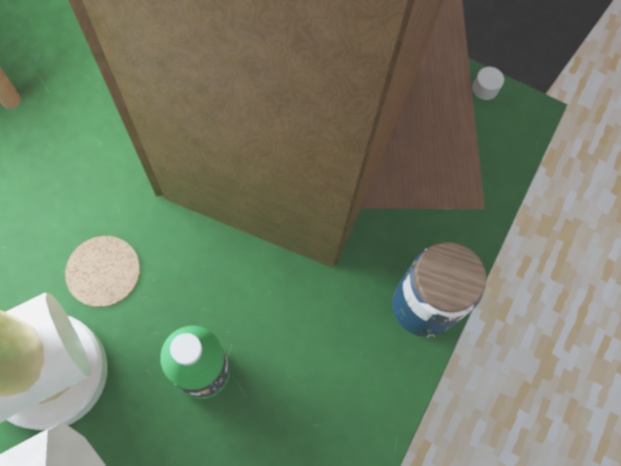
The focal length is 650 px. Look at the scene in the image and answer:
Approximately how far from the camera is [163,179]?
0.82m

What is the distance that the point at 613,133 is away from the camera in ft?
6.74

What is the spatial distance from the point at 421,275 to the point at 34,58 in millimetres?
656

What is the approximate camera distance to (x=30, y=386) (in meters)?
0.66

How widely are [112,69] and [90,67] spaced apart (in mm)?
398

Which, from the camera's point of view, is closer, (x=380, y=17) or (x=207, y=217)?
(x=380, y=17)

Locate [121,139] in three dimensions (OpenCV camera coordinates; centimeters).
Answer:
(-26.8, -13.3, 91.9)

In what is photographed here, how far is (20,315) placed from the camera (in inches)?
26.56

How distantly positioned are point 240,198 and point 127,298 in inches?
8.38

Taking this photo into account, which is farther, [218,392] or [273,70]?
[218,392]

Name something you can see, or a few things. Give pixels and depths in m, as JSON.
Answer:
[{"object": "cap", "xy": [488, 83], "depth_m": 0.946}, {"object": "bottle", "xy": [195, 361], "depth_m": 0.665}, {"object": "coaster", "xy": [103, 271], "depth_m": 0.848}, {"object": "jar", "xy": [439, 289], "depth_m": 0.716}]

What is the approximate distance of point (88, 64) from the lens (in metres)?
0.96

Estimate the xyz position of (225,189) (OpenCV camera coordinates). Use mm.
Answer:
(-99, -51, 759)

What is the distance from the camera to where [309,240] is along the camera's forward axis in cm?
80.6

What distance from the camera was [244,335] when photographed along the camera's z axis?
2.733ft

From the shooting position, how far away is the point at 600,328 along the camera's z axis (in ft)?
6.04

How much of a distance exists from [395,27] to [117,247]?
1.888ft

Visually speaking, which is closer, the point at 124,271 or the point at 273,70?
the point at 273,70
